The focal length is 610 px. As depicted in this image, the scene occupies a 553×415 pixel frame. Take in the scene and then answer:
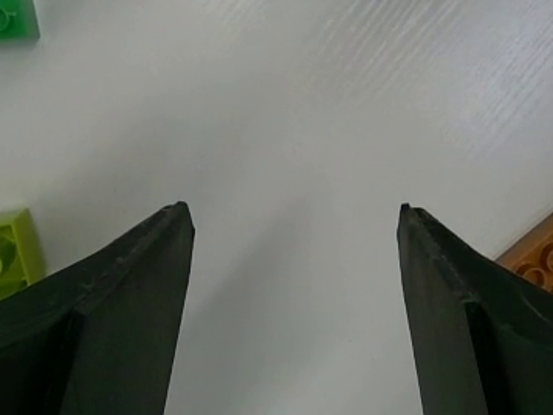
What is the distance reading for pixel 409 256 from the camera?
0.133 m

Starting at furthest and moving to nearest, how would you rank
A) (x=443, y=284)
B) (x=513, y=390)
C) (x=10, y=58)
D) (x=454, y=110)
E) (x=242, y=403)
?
(x=242, y=403) → (x=454, y=110) → (x=10, y=58) → (x=443, y=284) → (x=513, y=390)

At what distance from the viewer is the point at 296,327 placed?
288 mm

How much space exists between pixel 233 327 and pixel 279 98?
0.106 metres

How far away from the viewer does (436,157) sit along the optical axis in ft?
0.893

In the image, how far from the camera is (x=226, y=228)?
0.272m

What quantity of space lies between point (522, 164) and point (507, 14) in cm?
7.0

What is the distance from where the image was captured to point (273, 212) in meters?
0.272

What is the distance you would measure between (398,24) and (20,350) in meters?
0.223

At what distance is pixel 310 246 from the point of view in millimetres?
278

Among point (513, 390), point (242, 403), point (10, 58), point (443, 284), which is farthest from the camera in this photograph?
point (242, 403)

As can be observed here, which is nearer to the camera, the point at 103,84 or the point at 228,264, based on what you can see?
the point at 103,84

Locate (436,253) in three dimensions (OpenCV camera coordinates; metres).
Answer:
(0.029, 0.008, 0.108)

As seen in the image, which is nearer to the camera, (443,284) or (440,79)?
(443,284)

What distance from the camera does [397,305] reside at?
290mm

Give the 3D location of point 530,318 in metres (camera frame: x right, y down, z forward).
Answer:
(0.033, 0.014, 0.079)

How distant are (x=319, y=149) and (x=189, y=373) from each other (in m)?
0.119

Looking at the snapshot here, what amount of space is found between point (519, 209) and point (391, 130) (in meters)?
0.075

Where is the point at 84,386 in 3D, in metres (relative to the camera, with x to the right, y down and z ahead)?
(-0.026, 0.024, 0.088)

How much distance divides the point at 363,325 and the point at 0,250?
0.160 m

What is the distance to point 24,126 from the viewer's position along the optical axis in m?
0.253

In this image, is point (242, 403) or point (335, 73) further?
point (242, 403)

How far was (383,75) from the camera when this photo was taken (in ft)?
0.854
